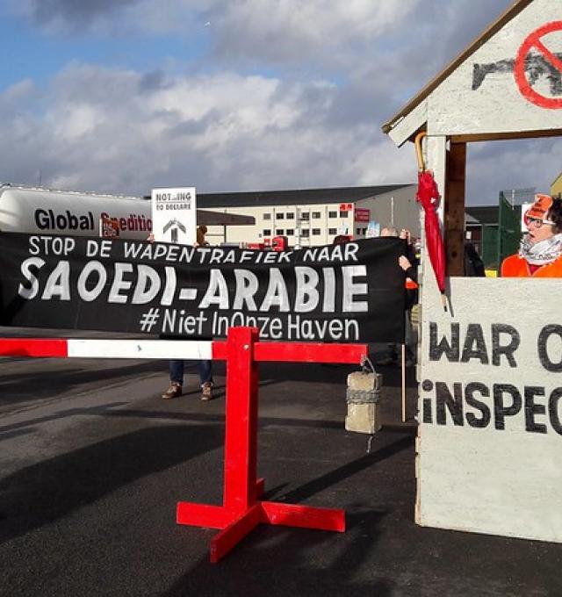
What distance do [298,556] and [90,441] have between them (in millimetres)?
3107

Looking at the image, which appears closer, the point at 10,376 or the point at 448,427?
the point at 448,427

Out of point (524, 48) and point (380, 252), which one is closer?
point (524, 48)

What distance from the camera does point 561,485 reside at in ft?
13.3

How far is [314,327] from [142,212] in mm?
16202

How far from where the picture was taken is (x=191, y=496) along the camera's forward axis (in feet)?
16.2

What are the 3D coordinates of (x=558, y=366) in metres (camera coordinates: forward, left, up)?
(4.09, -1.68, -0.41)

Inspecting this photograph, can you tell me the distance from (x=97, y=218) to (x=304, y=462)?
1407 cm

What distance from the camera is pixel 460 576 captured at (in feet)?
12.2

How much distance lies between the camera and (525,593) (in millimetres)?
3520

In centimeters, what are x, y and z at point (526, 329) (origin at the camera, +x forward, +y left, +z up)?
(414, -150, -19)

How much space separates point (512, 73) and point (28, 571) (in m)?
4.04

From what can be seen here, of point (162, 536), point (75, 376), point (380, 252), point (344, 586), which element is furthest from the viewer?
point (75, 376)

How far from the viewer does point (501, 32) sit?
13.5 ft

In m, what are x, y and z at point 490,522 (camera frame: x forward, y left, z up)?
(4.23, -1.31, -1.40)

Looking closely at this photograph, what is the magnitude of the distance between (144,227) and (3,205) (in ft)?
19.2

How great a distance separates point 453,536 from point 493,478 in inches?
17.5

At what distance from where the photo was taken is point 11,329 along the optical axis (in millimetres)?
15094

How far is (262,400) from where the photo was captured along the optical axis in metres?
8.27

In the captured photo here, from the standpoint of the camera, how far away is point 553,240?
4.72 meters

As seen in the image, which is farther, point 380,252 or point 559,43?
point 380,252

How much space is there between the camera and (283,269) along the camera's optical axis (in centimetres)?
578

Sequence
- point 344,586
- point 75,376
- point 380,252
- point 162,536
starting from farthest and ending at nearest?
point 75,376
point 380,252
point 162,536
point 344,586
